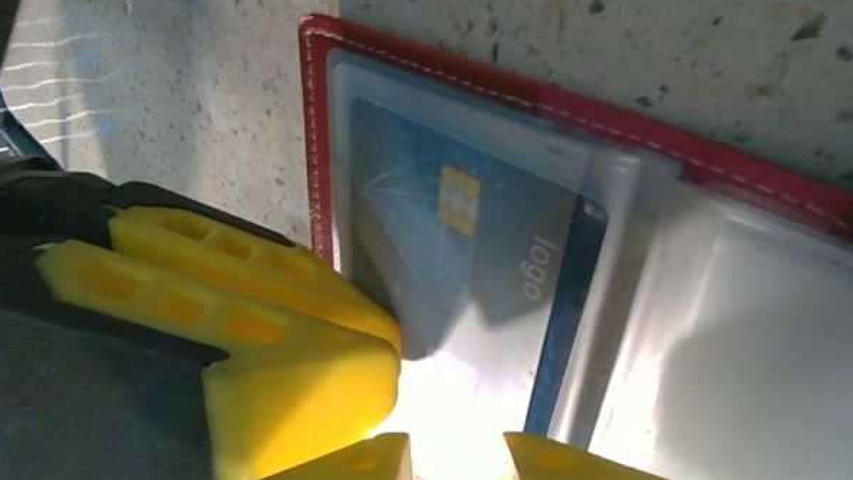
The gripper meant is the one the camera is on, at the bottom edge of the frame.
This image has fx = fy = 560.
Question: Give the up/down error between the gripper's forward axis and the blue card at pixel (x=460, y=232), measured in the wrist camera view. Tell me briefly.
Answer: Jog 31 millimeters up.

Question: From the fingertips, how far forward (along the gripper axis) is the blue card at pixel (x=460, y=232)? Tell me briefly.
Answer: Something like 23 millimeters.

